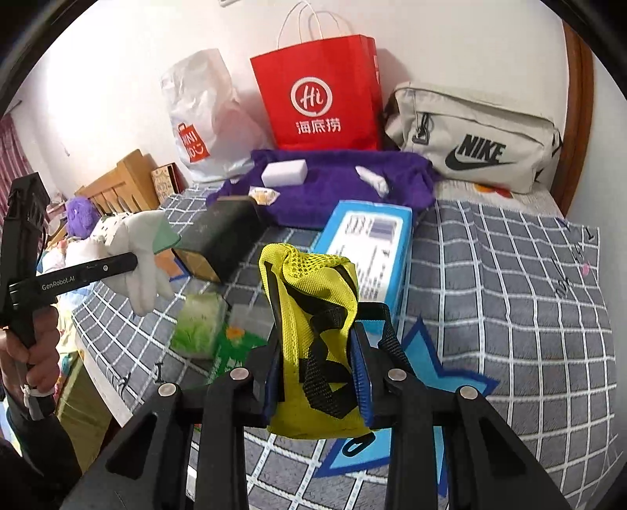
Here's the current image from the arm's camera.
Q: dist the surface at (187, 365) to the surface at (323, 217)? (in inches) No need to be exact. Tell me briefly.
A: The real-world distance between the surface at (187, 365) and the surface at (323, 217) is approximately 10 in.
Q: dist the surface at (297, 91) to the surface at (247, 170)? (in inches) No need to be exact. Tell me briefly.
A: The real-world distance between the surface at (297, 91) and the surface at (247, 170) is approximately 8 in.
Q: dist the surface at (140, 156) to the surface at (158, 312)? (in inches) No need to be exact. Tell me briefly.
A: The real-world distance between the surface at (140, 156) and the surface at (158, 312) is approximately 34 in.
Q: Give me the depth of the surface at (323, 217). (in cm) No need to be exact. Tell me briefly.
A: The range from the camera to the surface at (323, 217) is 32 cm.
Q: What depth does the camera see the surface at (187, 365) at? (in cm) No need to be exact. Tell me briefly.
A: In this image, the depth of the surface at (187, 365) is roughly 23 cm.
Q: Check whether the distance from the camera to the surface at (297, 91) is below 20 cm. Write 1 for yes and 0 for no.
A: 0
